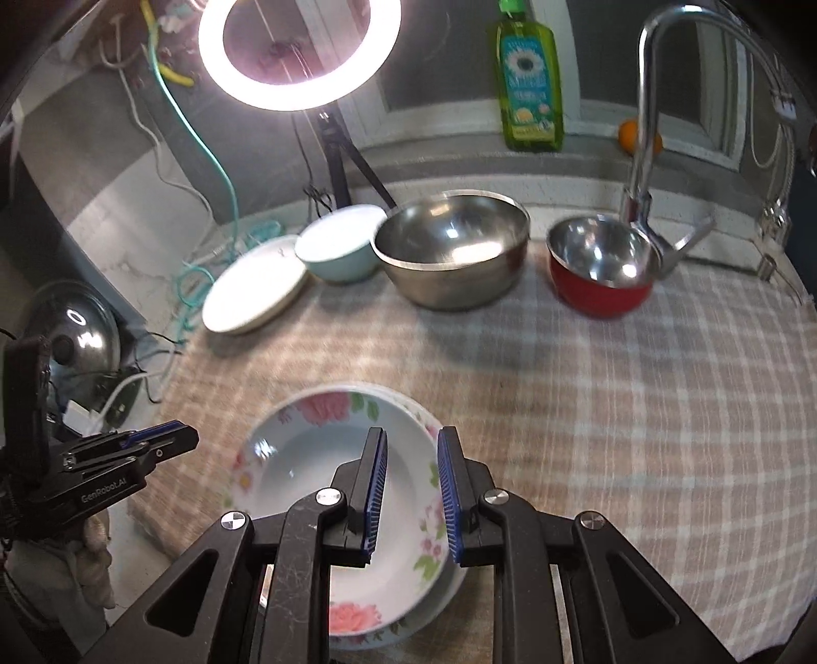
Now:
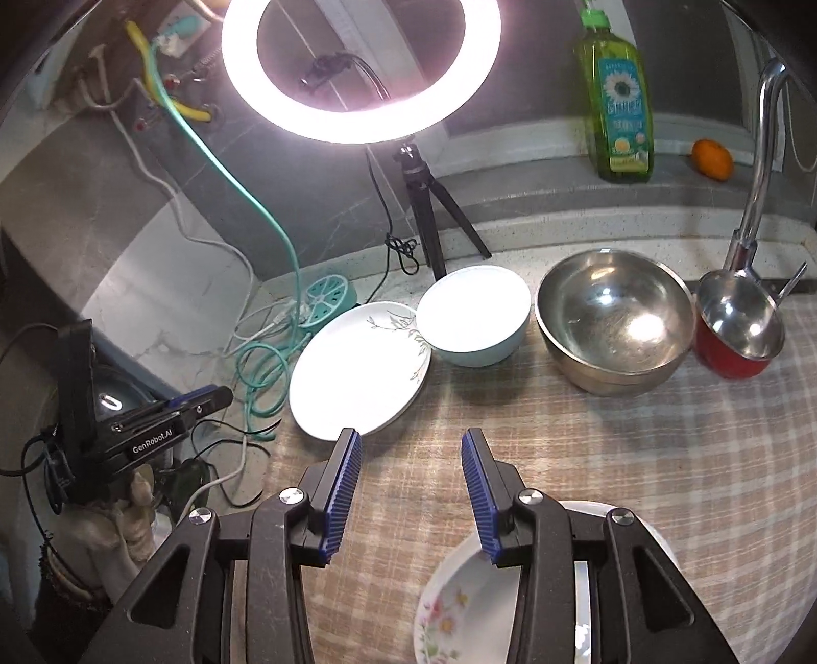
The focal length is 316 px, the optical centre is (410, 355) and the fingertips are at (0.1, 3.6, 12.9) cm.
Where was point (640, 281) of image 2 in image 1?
[483, 216]
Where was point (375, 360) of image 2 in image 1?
[273, 281]
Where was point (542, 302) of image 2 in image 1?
[384, 227]
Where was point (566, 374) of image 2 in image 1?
[401, 289]
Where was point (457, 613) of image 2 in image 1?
[255, 471]
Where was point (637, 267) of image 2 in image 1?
[481, 204]
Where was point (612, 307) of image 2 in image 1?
[456, 238]
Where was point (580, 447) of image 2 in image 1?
[401, 350]
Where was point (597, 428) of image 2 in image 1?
[421, 337]
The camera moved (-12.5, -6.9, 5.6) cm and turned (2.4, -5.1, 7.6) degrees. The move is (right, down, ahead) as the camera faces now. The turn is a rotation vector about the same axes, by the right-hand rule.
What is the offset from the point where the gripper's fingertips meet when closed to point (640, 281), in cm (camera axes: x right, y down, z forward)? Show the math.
Same point in image 1: (483, 216)
Lens distortion: too large to triangulate
Depth by eye ≈ 23.2 cm
Right of the camera ≈ 21.4 cm
Down from the camera ≈ -6.9 cm
Offset = (right, down, depth) - fingertips = (21.4, -6.9, 23.2) - (0.1, 3.6, 12.9) = (21.3, -10.5, 10.3) cm
Between the fingers? no
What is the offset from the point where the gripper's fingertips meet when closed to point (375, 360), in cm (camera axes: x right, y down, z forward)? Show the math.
Same point in image 1: (273, 281)
Lens distortion: too large to triangulate
Depth by eye ≈ 37.4 cm
Right of the camera = (x - centre x) * depth / focal length = (375 - 410) * 37.4 / 316 = -4.1 cm
Down from the camera = (y - centre y) * depth / focal length = (360 - 355) * 37.4 / 316 = 0.6 cm
Offset = (right, down, depth) - fingertips = (-4.1, 0.6, 37.4) - (0.1, 3.6, 12.9) = (-4.2, -3.0, 24.5) cm
Between the fingers? no
